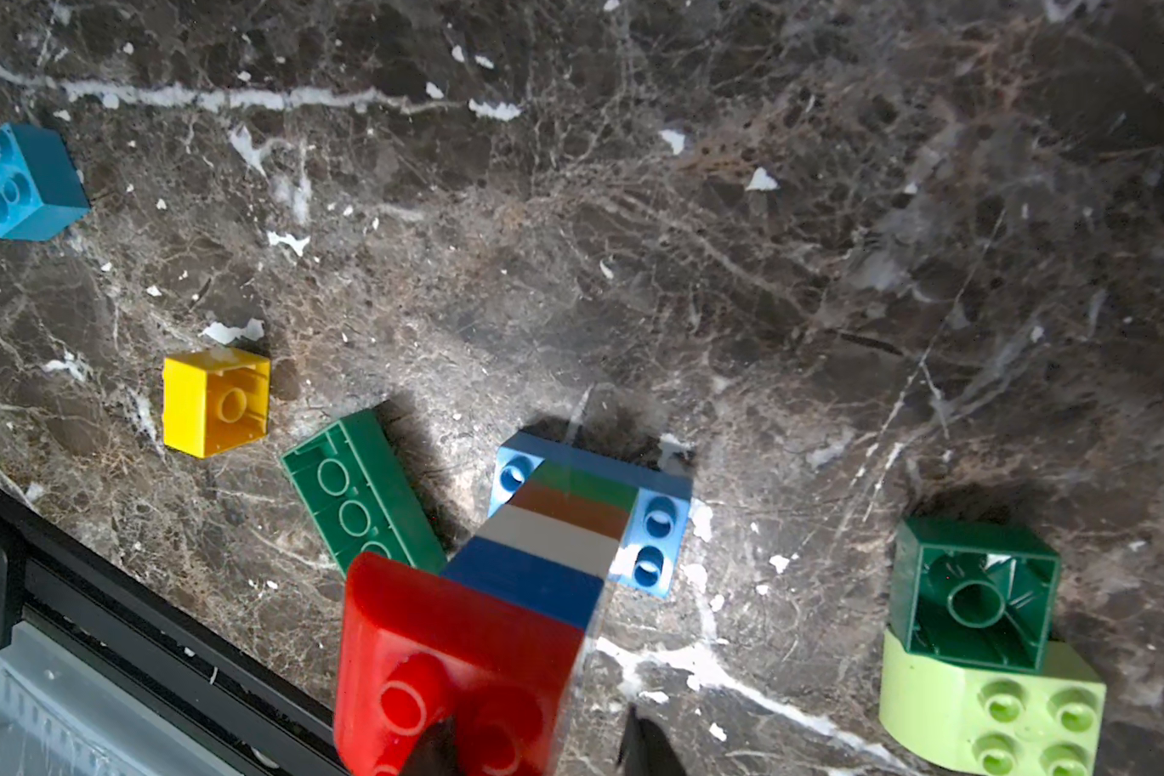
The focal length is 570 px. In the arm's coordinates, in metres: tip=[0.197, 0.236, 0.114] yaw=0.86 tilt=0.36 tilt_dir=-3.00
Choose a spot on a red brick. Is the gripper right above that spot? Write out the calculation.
Red brick: pixel (434, 642)
Going straight down, the gripper lands at: (539, 743)
Error right in the image ≈ -0.017 m
Error up in the image ≈ 0.015 m
Image right, in the arm's axes = (cos(yaw), sin(yaw)) = (cos(0.86), sin(0.86)) = (0.652, 0.758)
Image up, in the arm's axes = (-sin(yaw), cos(yaw)) = (-0.758, 0.652)
Move = error right * image right + error up * image up = -0.017 * (0.652, 0.758) + 0.015 * (-0.758, 0.652) = (-0.022, -0.003) m
Target = tip + move = (0.197, 0.236) + (-0.022, -0.003) = (0.175, 0.233) m
Length of the move = sqrt((-0.022)^2 + (-0.003)^2) = 0.022 m
Lined up (within 0.02 m)? 0.022 >= 0.02, so no
